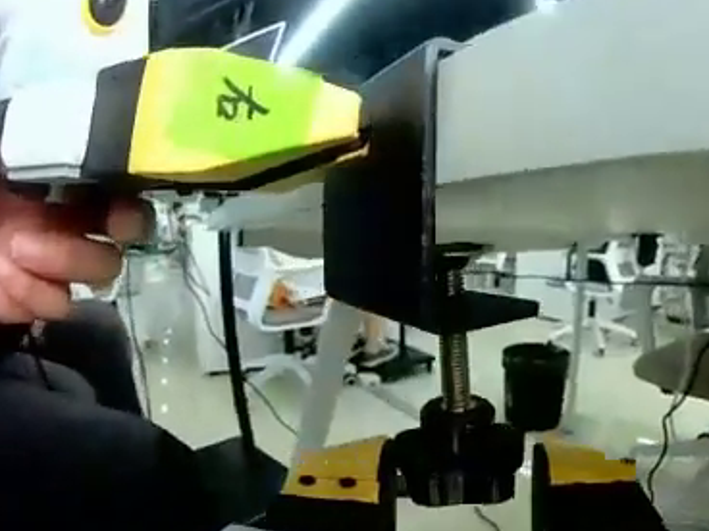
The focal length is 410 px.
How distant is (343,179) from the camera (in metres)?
0.09

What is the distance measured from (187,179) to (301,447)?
2.636ft

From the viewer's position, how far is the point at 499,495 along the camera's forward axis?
8.5 cm

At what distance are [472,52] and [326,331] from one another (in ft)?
2.32

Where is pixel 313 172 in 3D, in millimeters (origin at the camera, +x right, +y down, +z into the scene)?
(-10, -21, 92)

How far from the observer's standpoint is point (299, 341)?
1.85 m

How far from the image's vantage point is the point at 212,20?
3.002 feet

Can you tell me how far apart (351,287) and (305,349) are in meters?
1.79

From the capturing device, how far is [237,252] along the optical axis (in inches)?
64.39

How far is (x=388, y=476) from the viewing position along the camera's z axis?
9.2 cm

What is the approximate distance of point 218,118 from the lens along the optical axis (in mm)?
69

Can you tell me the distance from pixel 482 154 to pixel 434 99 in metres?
0.02

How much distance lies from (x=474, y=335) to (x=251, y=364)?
5.336ft

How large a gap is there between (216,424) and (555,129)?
171.1 cm

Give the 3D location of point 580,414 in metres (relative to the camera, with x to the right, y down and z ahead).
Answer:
(0.865, 0.623, 1.361)

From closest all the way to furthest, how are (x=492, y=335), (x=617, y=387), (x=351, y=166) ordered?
(x=351, y=166)
(x=617, y=387)
(x=492, y=335)

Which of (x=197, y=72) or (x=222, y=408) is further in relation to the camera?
(x=222, y=408)

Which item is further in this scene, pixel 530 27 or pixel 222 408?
pixel 222 408

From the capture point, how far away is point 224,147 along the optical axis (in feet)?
0.23

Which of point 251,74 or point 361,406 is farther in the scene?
point 361,406

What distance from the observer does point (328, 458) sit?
95 mm

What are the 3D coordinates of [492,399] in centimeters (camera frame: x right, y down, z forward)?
(58.4, 60.6, 166.1)

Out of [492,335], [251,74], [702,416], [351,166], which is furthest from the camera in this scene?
[492,335]
